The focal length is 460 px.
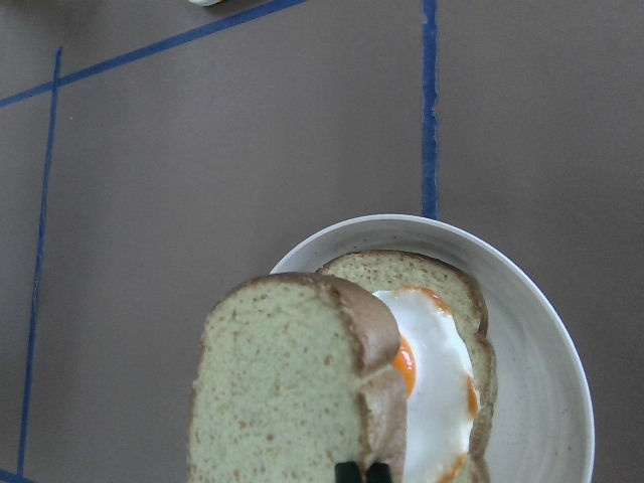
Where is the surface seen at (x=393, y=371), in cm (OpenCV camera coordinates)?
(2.4, 4.3, 15.2)

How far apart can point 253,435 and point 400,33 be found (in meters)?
0.259

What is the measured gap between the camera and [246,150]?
1.172 feet

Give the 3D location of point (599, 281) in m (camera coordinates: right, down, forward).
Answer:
(0.139, 0.021, 0.233)

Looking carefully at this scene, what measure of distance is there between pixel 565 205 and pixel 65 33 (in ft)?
1.720

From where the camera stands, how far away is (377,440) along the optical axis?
13.5 centimetres

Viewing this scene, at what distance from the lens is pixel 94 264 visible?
0.435m

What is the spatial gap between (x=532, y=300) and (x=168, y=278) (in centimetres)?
27.9

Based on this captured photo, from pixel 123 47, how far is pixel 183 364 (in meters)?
0.307

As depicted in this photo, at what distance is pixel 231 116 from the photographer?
0.368 m

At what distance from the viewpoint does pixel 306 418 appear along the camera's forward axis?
14.4 centimetres

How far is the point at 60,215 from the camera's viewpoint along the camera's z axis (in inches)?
18.50

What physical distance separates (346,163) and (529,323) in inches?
5.90

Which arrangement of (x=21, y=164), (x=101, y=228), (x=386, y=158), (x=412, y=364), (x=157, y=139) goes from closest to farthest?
(x=412, y=364) < (x=386, y=158) < (x=157, y=139) < (x=101, y=228) < (x=21, y=164)

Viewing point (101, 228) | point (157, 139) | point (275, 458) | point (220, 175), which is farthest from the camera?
point (101, 228)

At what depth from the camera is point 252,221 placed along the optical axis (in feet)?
1.138

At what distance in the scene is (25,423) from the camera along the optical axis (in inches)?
18.25

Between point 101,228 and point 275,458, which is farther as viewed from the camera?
point 101,228

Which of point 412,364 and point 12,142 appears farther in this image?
point 12,142

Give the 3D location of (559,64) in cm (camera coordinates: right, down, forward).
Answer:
(12.9, -9.5, 25.2)

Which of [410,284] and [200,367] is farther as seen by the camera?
[410,284]

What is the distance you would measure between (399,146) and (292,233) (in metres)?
0.095

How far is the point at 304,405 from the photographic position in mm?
145
